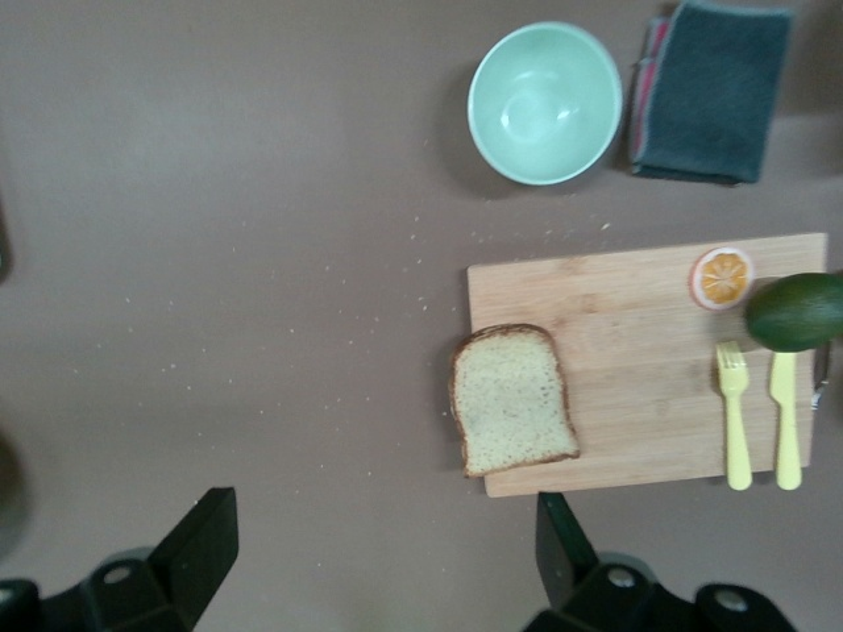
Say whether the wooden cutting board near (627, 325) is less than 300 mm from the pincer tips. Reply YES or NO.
NO

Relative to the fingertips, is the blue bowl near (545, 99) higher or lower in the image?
higher

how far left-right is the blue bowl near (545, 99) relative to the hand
right 11.8 cm

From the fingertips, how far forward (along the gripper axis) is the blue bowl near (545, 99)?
29.8 cm

